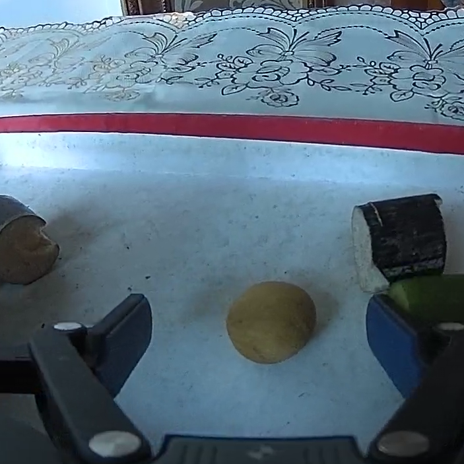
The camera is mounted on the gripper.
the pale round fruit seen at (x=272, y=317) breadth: 3.0 centimeters.
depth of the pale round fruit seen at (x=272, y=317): 15.3 centimeters.
